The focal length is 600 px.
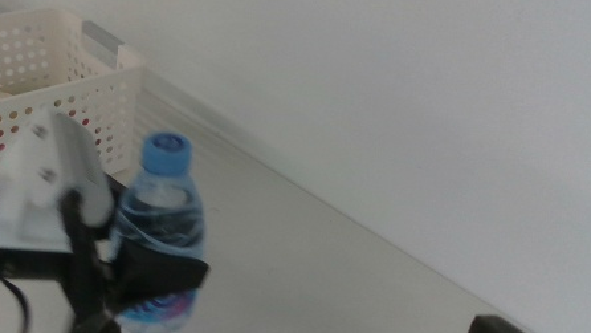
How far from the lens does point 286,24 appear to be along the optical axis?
682 millimetres

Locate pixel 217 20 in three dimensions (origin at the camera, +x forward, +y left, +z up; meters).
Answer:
(0.745, 0.096, 0.179)

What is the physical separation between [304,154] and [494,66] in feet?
0.85

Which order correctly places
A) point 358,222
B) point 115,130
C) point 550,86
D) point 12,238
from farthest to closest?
point 358,222, point 115,130, point 550,86, point 12,238

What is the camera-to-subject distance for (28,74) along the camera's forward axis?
2.470 feet

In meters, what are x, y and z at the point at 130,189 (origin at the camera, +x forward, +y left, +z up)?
(0.377, 0.105, -0.014)

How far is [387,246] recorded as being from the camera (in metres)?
0.72

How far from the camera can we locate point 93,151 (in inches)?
14.54

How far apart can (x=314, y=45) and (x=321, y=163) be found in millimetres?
142

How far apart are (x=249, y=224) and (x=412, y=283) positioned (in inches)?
7.76

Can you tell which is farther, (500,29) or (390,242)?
(390,242)

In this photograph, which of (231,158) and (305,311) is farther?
(231,158)

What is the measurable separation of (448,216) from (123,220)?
15.01 inches

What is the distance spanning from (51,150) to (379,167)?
1.352ft

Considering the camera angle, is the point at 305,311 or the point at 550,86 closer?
the point at 550,86

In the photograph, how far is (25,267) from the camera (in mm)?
347

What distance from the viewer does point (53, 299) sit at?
1.821 ft

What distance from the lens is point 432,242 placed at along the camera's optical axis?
663 millimetres

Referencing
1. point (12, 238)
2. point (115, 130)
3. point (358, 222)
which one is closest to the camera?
point (12, 238)

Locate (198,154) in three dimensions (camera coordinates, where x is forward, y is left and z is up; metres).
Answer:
(0.806, 0.132, 0.016)

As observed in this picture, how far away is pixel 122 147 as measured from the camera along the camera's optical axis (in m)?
0.70

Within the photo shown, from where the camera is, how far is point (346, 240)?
71.1 centimetres

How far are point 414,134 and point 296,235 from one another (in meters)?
0.18
